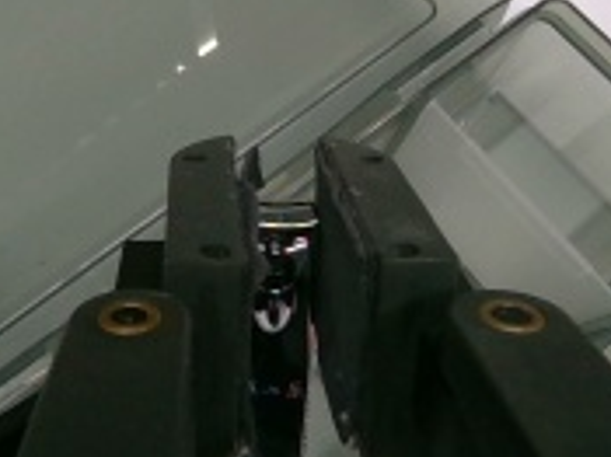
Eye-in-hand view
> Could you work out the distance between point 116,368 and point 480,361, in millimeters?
32 millimeters
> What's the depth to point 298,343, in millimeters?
Maybe 97 millimeters.
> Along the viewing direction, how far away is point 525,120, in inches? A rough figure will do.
Its depth is about 9 inches.
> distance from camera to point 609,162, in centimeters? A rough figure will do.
Close to 21 centimeters.
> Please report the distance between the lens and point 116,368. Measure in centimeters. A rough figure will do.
About 7 centimeters from the camera.
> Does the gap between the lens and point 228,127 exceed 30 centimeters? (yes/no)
no
